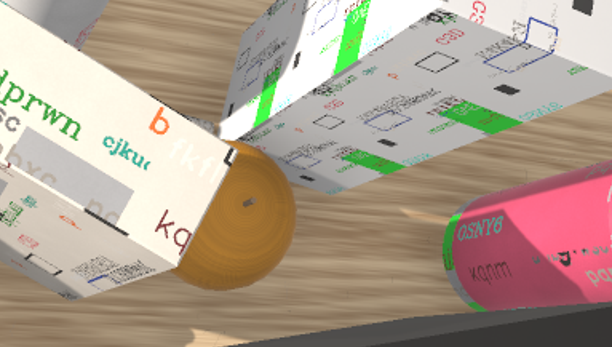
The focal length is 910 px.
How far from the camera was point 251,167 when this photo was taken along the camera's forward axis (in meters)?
0.401

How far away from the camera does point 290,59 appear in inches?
15.34

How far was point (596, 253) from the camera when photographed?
1.305 ft

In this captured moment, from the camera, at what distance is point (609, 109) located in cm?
56.9

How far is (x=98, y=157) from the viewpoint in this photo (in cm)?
25.5

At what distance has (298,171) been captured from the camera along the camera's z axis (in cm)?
45.6
